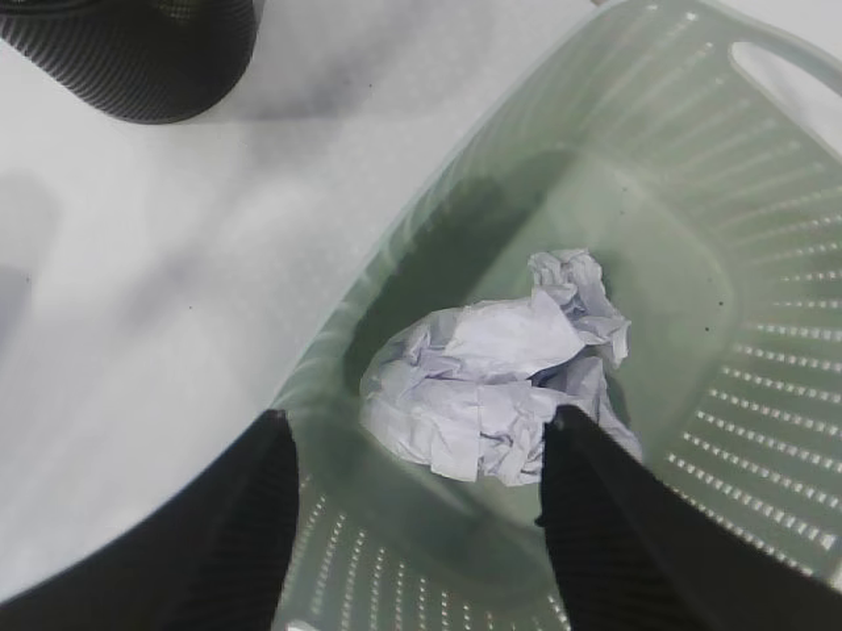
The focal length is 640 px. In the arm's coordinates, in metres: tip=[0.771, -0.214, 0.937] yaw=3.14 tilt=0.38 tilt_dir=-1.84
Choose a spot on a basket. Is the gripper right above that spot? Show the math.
Basket: at (737, 317)
Spot straight below the gripper: (375, 333)
Offset right in the image ≈ 0.152 m
Offset up in the image ≈ 0.004 m
Image right, in the arm's axes = (cos(yaw), sin(yaw)) = (cos(3.14), sin(3.14)) = (-1.000, 0.002)
Image up, in the arm's axes = (-sin(yaw), cos(yaw)) = (-0.002, -1.000)
Move = offset right * image right + offset up * image up = 0.152 * (-1.000, 0.002) + 0.004 * (-0.002, -1.000) = (-0.152, -0.004) m
New position = tip + move = (0.771, -0.214) + (-0.152, -0.004) = (0.619, -0.218) m
Length of the move = sqrt((-0.152)^2 + (-0.004)^2) = 0.152 m
Lined up (within 0.02 m)? 0.152 >= 0.02, so no
